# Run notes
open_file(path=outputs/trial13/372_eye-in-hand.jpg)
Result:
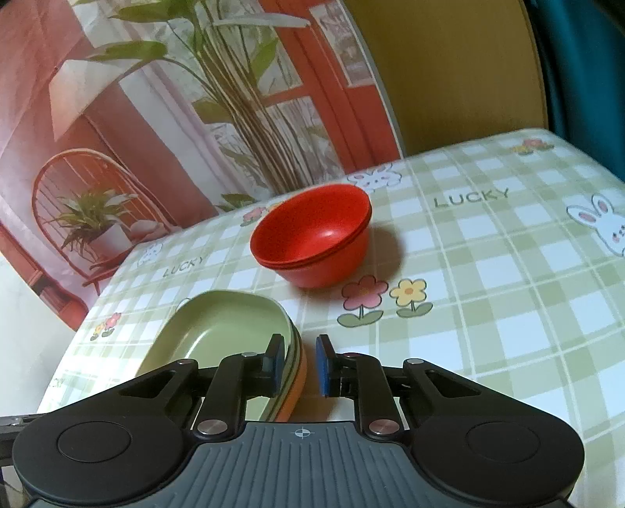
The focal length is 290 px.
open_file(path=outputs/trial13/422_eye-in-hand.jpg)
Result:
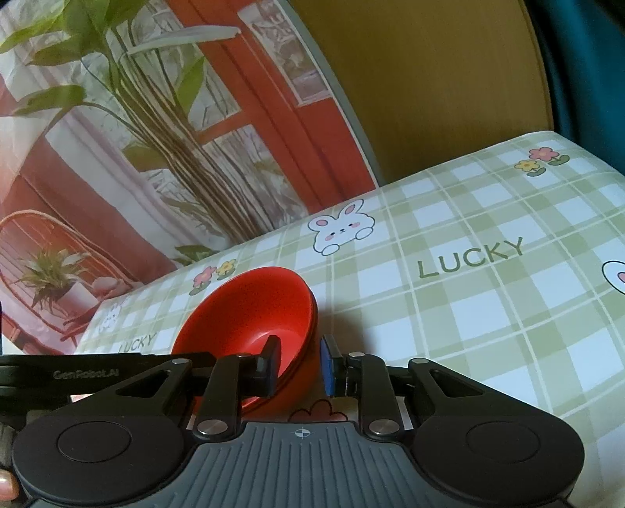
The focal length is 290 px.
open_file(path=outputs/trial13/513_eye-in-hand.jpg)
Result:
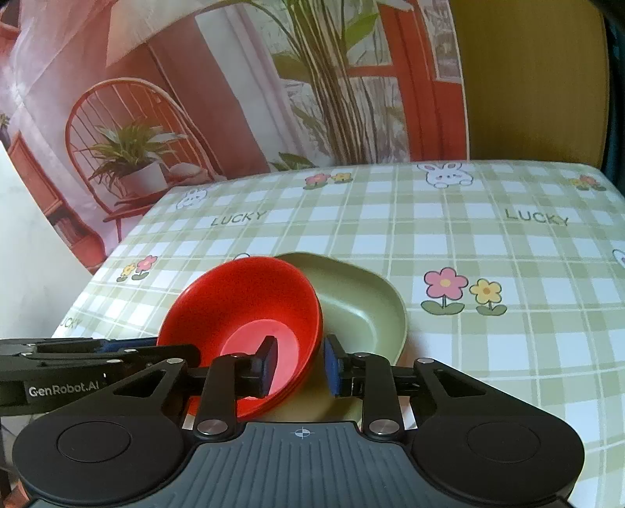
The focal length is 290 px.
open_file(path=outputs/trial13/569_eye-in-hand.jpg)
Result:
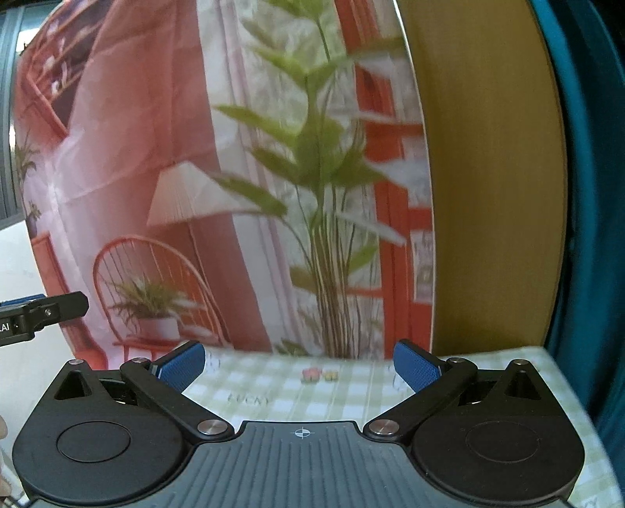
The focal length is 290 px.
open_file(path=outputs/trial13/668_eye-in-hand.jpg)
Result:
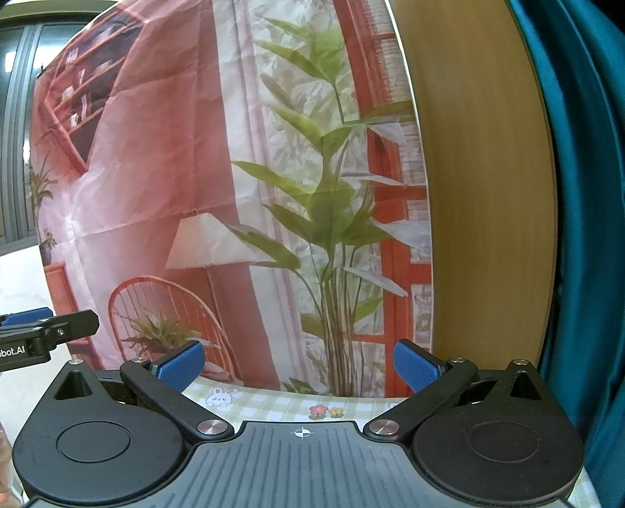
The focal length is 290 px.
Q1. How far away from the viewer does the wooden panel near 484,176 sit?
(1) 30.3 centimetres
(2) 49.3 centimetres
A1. 2

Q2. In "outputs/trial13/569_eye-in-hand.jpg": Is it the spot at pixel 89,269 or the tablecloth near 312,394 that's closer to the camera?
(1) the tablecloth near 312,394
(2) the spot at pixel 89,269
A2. 1

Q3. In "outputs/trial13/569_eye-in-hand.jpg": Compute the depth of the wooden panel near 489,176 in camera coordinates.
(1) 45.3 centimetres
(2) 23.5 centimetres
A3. 1

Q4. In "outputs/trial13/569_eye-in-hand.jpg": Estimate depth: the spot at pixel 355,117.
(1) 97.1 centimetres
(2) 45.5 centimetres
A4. 2

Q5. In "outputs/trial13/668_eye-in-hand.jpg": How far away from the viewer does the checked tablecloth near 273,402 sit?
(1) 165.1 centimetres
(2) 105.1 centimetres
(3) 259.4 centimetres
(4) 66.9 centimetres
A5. 4

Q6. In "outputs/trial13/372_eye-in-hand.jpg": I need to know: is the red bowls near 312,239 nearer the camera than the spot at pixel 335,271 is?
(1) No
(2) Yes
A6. 1

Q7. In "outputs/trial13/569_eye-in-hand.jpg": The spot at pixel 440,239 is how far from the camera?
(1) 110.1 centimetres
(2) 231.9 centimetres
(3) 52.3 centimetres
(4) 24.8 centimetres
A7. 3

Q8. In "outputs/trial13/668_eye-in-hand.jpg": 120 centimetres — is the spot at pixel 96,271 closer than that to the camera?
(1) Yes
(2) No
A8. 1

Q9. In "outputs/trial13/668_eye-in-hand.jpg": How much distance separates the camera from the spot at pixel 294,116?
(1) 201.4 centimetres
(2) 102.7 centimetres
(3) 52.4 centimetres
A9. 3

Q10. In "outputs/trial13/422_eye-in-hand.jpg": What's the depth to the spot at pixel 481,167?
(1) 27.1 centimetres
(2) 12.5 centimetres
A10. 1

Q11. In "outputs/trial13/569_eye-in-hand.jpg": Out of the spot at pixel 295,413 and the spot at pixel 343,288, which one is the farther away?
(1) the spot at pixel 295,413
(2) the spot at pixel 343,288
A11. 2

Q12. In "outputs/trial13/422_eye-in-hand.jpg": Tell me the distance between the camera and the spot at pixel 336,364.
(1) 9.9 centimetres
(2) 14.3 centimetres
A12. 1

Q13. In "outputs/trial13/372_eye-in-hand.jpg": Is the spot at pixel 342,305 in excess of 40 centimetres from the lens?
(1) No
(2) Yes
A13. 1

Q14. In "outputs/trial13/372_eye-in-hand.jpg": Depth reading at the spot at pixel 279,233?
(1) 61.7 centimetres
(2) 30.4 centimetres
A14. 2

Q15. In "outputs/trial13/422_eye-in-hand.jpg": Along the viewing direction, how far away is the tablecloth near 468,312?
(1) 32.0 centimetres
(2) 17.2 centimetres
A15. 2

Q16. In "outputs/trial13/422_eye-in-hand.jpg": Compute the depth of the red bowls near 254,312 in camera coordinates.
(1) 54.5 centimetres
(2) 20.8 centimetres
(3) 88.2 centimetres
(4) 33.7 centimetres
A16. 2

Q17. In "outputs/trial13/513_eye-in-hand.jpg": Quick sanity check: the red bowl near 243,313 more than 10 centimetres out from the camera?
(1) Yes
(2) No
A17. 1

